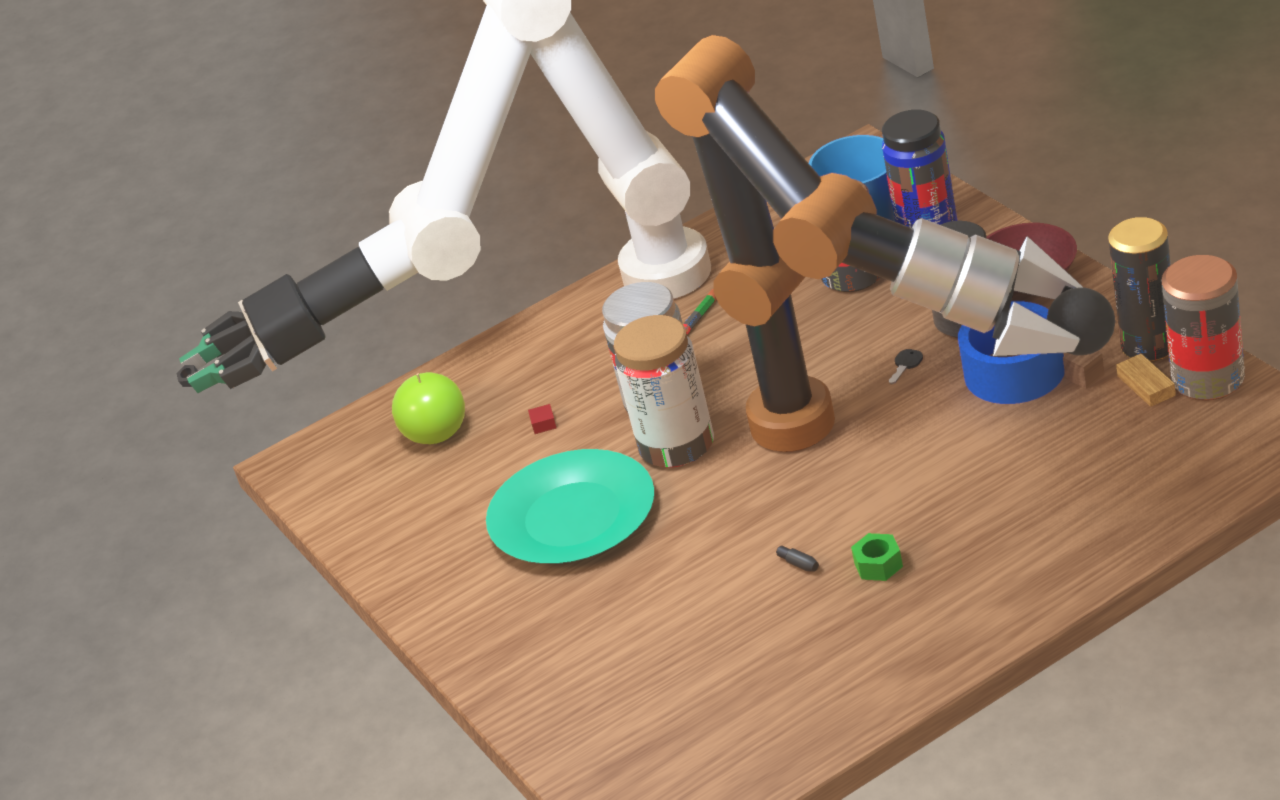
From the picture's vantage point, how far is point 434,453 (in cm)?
257.6

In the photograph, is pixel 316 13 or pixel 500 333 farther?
pixel 316 13

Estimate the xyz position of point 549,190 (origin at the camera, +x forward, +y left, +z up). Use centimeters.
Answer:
(460.5, 15.8, 36.6)

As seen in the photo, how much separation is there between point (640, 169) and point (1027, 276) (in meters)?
0.520

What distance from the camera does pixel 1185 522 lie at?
2.284 m

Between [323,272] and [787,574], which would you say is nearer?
[787,574]

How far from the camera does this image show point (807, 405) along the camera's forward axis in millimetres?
2460

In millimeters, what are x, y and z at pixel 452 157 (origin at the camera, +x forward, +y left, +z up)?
(2530, 180, 233)

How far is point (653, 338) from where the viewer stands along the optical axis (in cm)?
242.4

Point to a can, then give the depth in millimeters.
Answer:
(1203, 327), 2349 millimeters

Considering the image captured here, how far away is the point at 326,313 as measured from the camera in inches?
101.11

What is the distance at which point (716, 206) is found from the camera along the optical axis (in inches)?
91.78

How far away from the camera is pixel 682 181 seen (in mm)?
2629

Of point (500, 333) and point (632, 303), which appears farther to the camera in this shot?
point (500, 333)

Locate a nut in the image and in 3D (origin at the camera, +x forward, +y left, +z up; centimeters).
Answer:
[876,549], at (232.5, -20.8, -13.2)

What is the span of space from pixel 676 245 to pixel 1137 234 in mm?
504

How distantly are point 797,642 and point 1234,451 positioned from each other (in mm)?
432

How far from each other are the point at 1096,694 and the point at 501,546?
1237 millimetres

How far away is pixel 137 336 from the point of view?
177.41 inches
